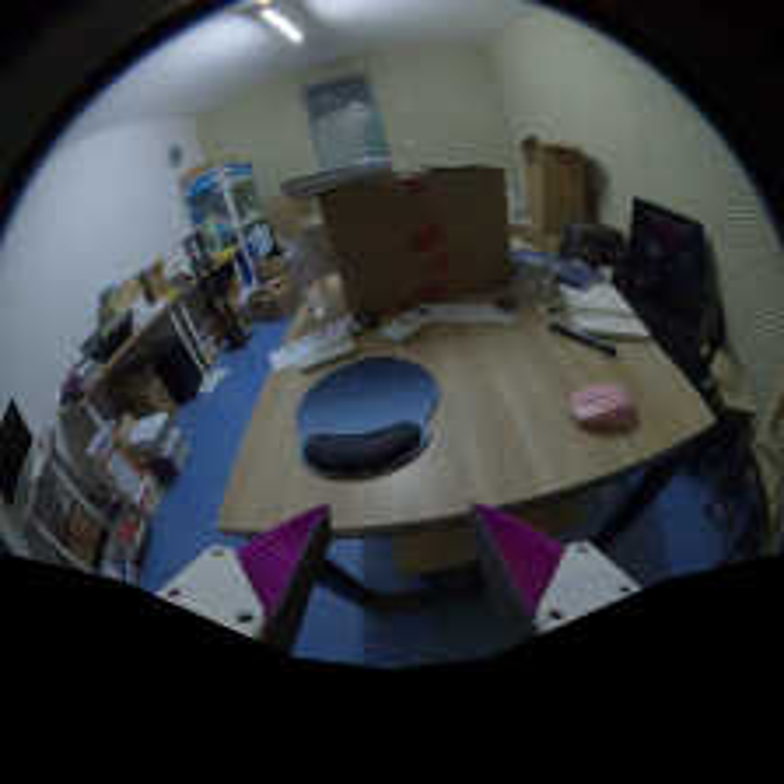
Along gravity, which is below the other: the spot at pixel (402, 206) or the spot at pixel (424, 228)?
the spot at pixel (424, 228)
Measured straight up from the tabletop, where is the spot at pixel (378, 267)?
roughly 11.6 cm
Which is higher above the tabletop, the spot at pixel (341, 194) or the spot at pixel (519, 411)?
the spot at pixel (341, 194)
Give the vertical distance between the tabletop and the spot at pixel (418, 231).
roughly 18.0 cm
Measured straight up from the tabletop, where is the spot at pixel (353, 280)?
roughly 10.2 cm
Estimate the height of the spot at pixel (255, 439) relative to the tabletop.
roughly 0.0 cm
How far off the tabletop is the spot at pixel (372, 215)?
roughly 23.4 cm
